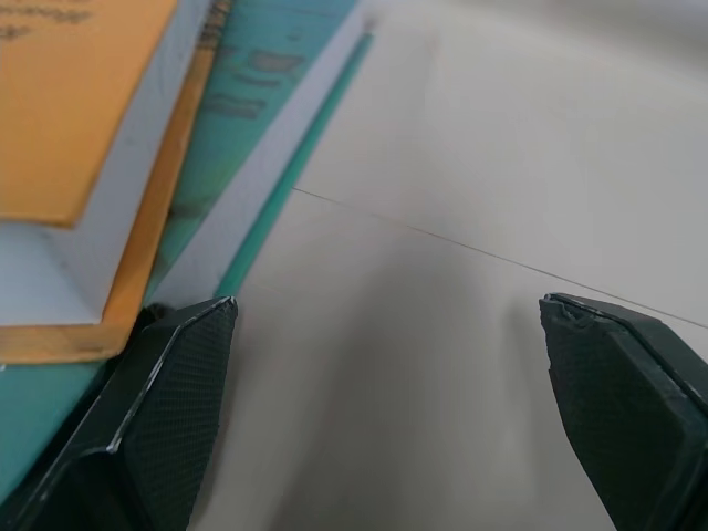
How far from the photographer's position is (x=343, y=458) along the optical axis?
0.302ft

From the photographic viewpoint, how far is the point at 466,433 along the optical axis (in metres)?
0.096

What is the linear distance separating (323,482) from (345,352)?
0.030m

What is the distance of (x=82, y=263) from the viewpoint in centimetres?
6.1

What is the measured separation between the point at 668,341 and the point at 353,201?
91mm

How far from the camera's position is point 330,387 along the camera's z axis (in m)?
0.101

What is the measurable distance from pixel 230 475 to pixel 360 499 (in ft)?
0.088

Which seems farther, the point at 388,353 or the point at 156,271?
the point at 388,353

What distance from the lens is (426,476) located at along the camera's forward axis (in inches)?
3.58

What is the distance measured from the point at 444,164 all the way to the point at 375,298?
6.5cm

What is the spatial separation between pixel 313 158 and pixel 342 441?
0.093 metres

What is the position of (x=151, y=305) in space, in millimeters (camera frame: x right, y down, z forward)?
(-36, 7, 79)

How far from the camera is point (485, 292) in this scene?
121 mm

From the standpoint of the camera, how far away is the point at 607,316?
0.076 metres

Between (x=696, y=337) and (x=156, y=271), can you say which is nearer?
(x=156, y=271)

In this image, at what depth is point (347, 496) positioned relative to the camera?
0.288 feet

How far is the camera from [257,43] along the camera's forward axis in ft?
0.444

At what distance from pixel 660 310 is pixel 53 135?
5.79 inches

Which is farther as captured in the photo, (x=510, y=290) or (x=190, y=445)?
(x=510, y=290)

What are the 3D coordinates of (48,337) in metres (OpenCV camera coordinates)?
(-0.046, 0.011, 0.065)

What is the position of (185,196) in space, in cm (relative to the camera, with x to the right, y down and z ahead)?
(-3.4, -1.4, 9.1)
